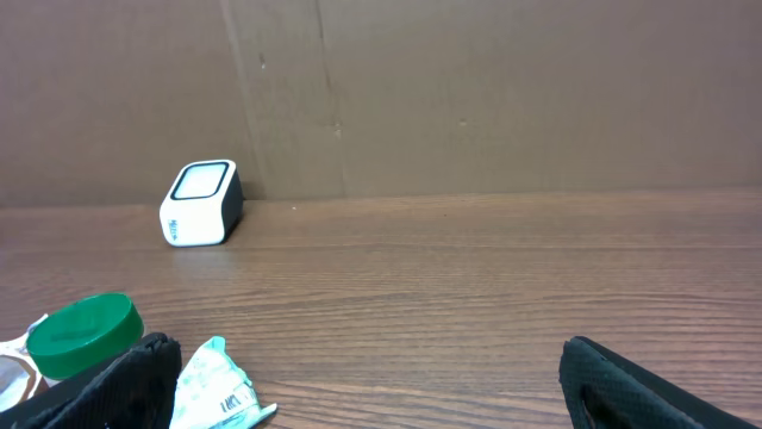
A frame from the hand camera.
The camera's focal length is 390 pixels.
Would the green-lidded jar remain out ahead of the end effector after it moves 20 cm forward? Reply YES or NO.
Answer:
NO
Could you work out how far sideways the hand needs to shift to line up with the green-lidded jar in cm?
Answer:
Left: 20.4 cm
